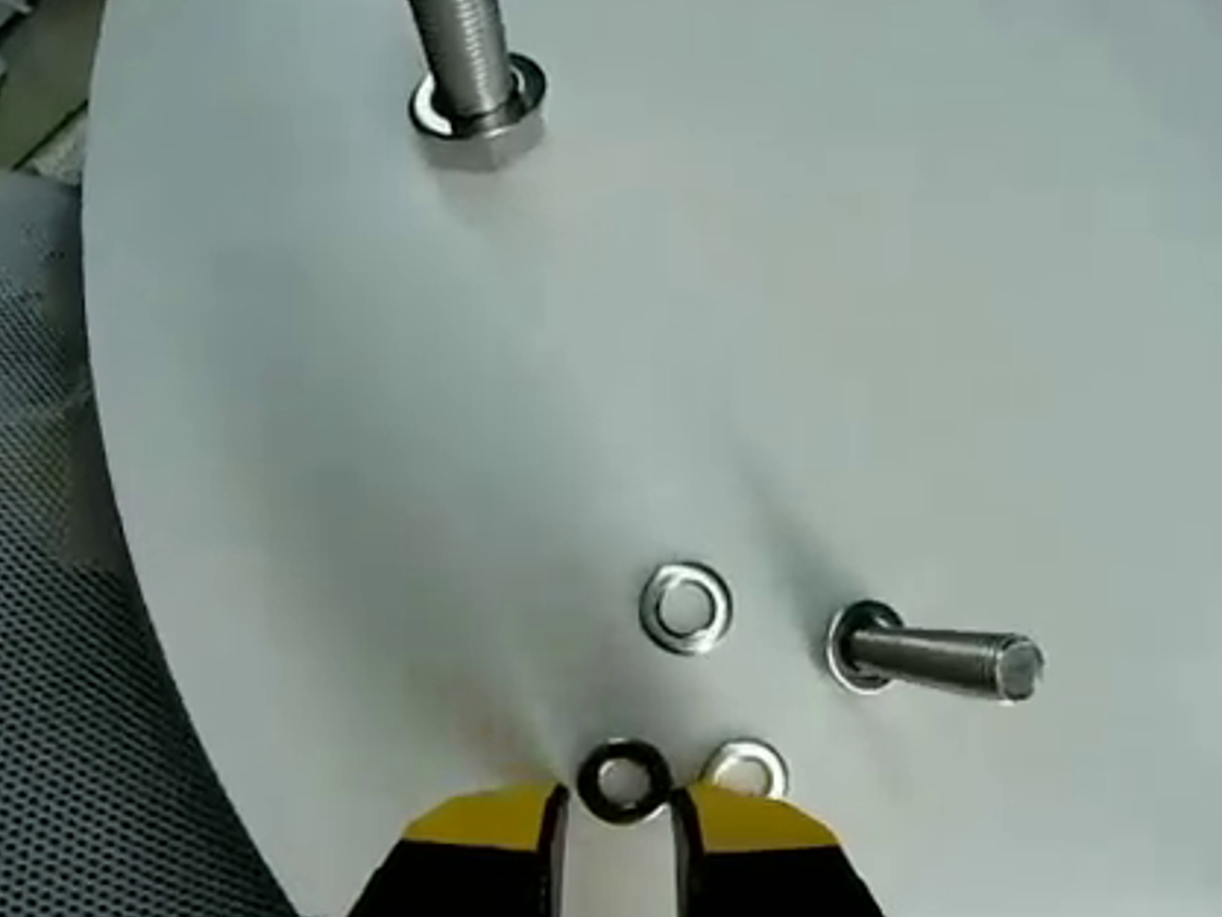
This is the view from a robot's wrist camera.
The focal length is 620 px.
[request] How wide do my fingers need to spread to hold the washer @ [678, 575]?
[reply] The physical width of the washer @ [678, 575] comes out to 1.9 centimetres.
[request] If I'm looking through this camera, how far away is the washer @ [678, 575]?
[reply] The depth of the washer @ [678, 575] is 12.8 centimetres.
